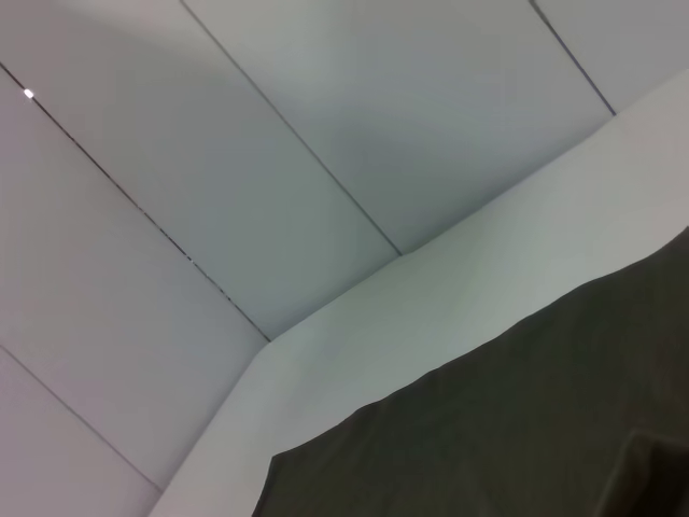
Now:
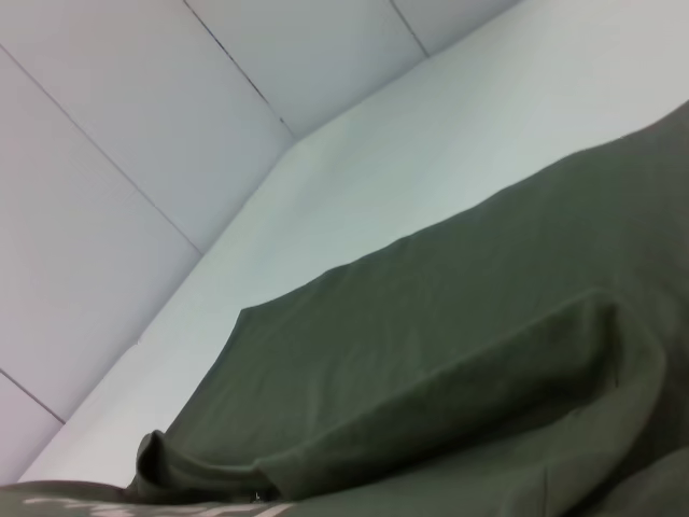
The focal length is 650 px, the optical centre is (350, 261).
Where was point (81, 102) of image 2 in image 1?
[21, 333]
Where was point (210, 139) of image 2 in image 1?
[171, 353]
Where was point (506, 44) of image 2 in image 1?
[490, 251]
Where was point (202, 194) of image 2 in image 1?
[161, 418]
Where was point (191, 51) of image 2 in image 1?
[149, 260]
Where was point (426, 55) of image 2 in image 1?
[400, 254]
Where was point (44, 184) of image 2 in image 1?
out of view
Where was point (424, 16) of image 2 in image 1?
[396, 216]
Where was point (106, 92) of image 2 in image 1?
[51, 316]
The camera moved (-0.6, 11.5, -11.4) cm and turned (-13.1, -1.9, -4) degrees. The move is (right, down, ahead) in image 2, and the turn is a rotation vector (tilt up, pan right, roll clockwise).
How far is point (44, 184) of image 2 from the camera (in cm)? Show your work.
Same point in image 1: out of view, so can't triangulate
Depth by eye ≈ 104.8 cm
